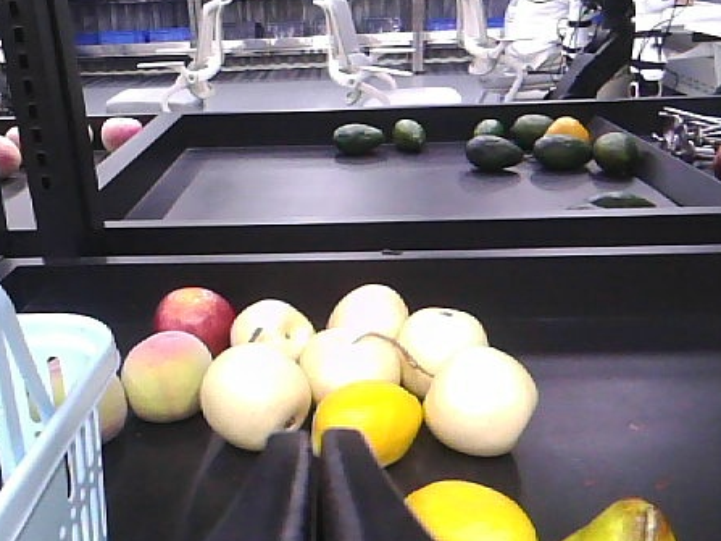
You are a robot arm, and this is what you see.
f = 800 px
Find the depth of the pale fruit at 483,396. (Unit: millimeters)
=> It's 571 millimeters away.
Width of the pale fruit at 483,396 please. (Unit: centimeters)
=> Somewhere near 7.3 centimeters.
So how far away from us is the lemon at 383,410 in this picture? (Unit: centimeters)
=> Close to 57.4 centimeters.
